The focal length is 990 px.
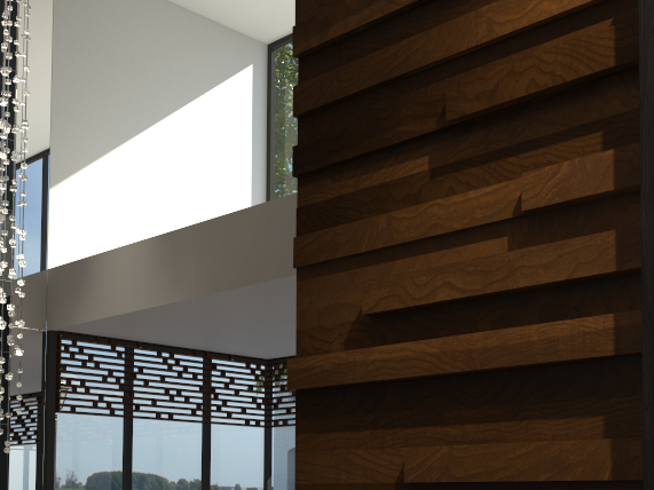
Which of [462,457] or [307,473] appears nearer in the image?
[462,457]

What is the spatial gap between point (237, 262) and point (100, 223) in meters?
2.57

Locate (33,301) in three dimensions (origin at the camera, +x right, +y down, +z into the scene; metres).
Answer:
(-2.32, 0.46, 7.98)

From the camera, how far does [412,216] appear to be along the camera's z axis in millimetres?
1367

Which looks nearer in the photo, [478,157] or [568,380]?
[568,380]

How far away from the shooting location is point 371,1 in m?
1.49

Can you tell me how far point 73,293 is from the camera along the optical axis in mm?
7788

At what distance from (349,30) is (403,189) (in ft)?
0.88

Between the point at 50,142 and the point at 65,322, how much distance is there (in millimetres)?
1533

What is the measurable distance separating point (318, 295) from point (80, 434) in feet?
23.0

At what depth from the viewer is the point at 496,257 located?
1232 millimetres

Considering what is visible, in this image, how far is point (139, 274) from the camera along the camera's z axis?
283 inches

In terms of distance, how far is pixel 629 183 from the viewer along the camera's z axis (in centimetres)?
112

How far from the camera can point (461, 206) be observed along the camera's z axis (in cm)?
131

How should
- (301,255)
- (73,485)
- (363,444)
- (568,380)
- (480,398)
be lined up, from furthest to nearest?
(73,485), (301,255), (363,444), (480,398), (568,380)

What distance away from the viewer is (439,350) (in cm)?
127

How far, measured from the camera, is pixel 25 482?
7.60 m

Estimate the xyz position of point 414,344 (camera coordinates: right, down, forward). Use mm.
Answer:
(115, 130, 1306)

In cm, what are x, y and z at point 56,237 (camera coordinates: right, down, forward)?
(-218, -4, 825)

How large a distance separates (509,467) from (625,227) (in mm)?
311

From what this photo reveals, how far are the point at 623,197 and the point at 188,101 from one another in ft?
28.2

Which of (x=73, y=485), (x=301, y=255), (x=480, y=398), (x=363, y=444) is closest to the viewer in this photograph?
(x=480, y=398)

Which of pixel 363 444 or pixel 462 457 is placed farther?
pixel 363 444
